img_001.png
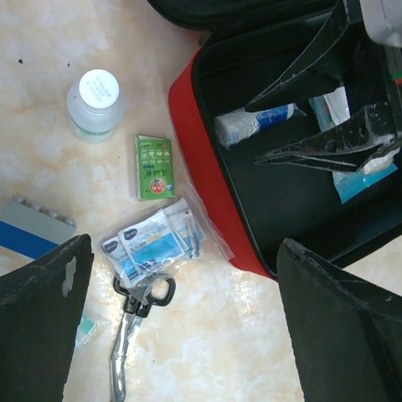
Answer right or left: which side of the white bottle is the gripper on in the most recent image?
Right.
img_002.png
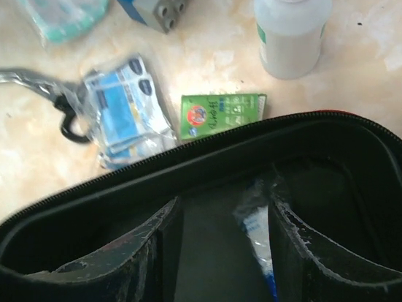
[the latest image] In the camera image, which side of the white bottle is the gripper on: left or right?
Left.
